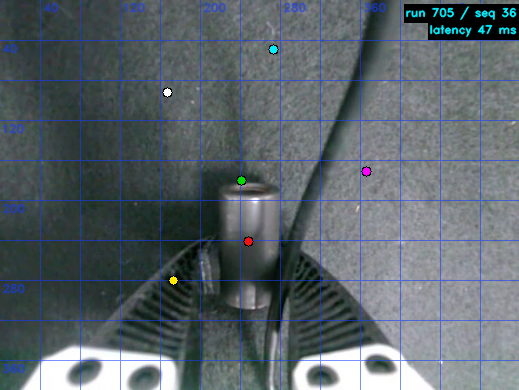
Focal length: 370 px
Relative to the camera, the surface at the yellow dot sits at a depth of 101 millimetres.
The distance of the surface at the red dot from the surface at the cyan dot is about 62 millimetres.
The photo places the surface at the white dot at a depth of 119 millimetres.
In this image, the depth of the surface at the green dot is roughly 122 millimetres.
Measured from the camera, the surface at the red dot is 105 millimetres away.
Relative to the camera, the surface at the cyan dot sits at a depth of 120 millimetres.
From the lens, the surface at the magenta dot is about 121 millimetres away.
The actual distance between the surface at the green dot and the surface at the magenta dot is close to 41 millimetres.
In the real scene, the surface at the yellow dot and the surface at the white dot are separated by 59 millimetres, point to point.
